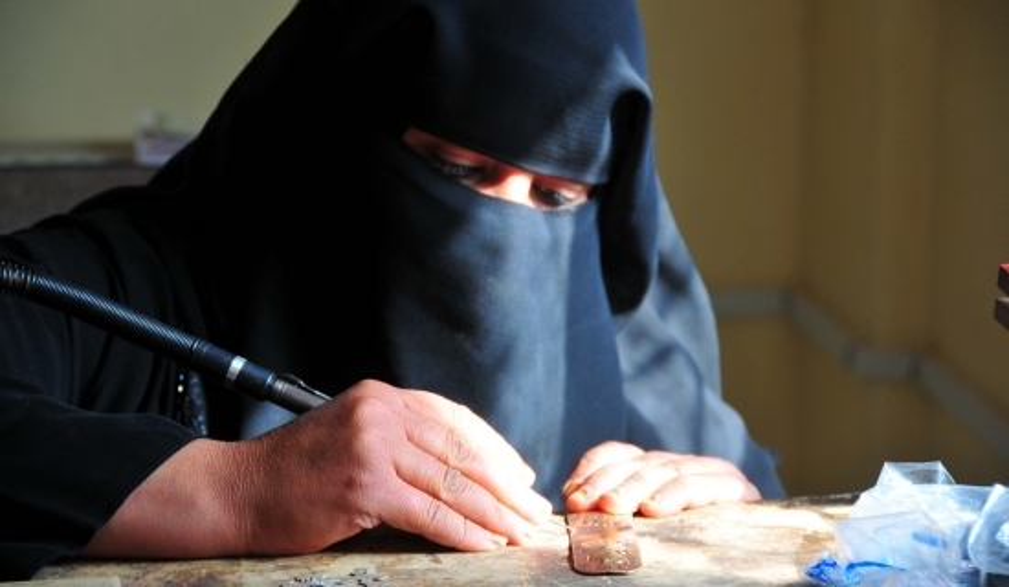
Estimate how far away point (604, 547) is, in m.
1.305
